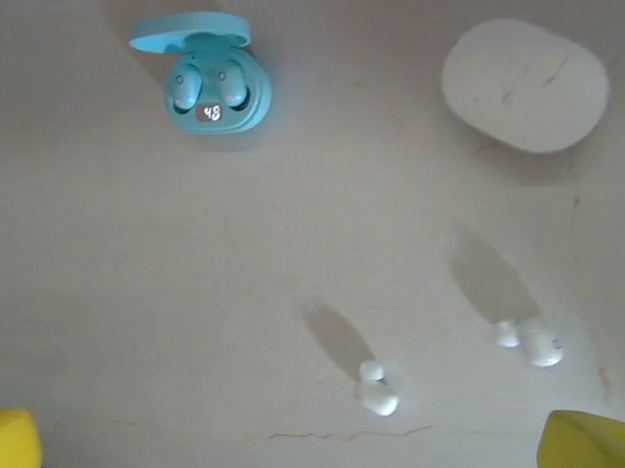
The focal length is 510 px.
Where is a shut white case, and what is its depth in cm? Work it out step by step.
Location: (528, 85)
Edge pixels: (452, 49), (597, 121)
Span in the image = sqrt((597 - 452)**2 + (121 - 49)**2) = 162 px
Real span ~ 5.8 cm
Depth = focal length * real span / span in the image = 510 * 5.8 / 162 = 18.3 cm
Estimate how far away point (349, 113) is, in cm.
24.0
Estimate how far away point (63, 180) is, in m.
0.334
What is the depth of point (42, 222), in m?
0.350
